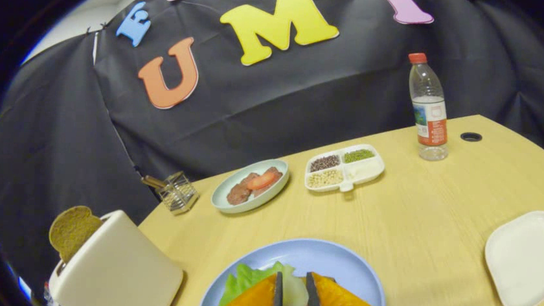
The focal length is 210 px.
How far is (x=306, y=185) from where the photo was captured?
0.396m

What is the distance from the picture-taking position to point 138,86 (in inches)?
31.57

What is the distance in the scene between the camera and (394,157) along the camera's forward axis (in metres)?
0.399

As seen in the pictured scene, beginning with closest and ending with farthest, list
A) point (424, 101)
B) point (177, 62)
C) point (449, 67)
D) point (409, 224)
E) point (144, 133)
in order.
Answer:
point (409, 224) → point (424, 101) → point (449, 67) → point (177, 62) → point (144, 133)

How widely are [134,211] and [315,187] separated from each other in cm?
94.4

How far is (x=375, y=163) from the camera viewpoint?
372 mm

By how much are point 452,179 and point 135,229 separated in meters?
0.486

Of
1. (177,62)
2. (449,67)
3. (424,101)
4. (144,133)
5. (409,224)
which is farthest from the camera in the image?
(144,133)

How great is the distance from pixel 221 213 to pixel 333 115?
509 millimetres

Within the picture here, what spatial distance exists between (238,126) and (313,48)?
42.6 cm

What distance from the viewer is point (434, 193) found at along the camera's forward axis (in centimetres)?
23.4

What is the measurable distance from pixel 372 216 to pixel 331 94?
53.3cm

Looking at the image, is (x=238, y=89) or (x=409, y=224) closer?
(x=409, y=224)

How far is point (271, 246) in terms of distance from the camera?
9.26 inches

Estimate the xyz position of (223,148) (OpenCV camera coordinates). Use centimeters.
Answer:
(-19.3, -2.3, 82.0)

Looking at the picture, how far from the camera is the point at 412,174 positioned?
0.309 m

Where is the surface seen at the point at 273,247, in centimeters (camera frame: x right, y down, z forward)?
(-0.1, 13.3, 23.5)

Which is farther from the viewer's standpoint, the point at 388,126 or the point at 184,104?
the point at 184,104

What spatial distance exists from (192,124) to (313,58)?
542 mm

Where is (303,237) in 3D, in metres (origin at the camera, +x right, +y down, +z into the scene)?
(0.043, 0.137, 0.272)

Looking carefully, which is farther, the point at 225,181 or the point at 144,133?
the point at 144,133

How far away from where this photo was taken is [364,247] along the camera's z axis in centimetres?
20.4

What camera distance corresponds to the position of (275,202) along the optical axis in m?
0.413
